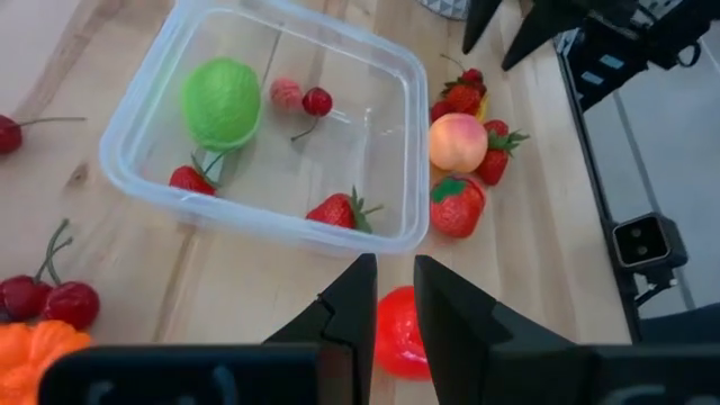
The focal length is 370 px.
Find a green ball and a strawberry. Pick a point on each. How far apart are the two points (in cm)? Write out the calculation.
Green ball: at (221, 89), depth ≈ 22.0 cm
Strawberry: at (458, 192), depth ≈ 27.5 cm
Gap in the image plane ≈ 17.0 cm
Depth gap = 27.5 - 22.0 = 5.5 cm
Straight-line distance = sqrt(gap in the image plane^2 + depth gap^2) = sqrt(17.0^2 + 5.5^2) = 17.9 cm
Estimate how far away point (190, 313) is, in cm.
20.7
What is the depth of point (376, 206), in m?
0.286
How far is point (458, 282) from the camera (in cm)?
8.4
